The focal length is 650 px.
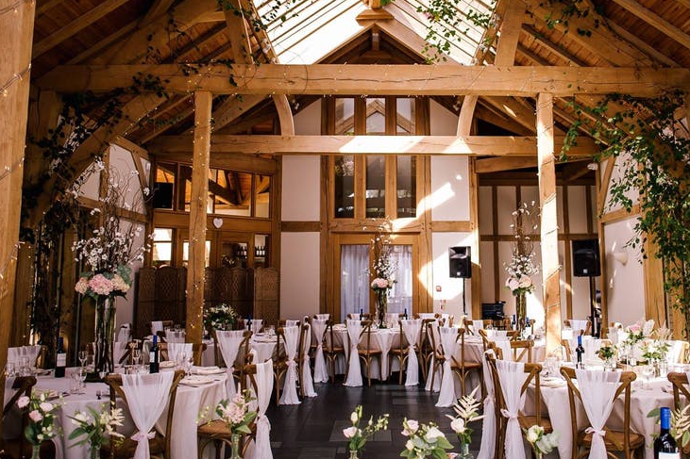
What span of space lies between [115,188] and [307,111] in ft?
26.9

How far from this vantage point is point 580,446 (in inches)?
180

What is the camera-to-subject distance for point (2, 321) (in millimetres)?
3670

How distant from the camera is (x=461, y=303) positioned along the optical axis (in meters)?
13.2

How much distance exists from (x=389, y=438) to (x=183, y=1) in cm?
541

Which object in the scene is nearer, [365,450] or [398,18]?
[365,450]

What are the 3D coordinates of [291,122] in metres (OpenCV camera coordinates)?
(-0.91, -1.85, 11.26)

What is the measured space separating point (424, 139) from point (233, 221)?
4.46m

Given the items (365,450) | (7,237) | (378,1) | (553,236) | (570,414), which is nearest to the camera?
(7,237)

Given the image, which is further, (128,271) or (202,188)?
(202,188)

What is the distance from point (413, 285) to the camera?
525 inches

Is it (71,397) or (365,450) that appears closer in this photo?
(71,397)

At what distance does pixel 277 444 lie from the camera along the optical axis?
6339 millimetres

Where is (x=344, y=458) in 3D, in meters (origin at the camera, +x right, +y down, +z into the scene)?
(0.00, 2.02, 5.90)

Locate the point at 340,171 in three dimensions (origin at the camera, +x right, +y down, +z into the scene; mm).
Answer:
(-88, -1223, 13639)

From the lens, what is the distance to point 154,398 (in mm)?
4547

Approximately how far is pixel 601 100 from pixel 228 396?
5393 mm

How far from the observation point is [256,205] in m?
13.6

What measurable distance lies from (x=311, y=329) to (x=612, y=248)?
5726 millimetres

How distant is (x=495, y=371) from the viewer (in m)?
5.18

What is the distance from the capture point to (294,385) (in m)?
8.34

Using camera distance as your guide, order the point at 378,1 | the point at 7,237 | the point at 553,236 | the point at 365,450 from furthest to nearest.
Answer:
the point at 378,1 → the point at 553,236 → the point at 365,450 → the point at 7,237

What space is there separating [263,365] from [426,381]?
196 inches
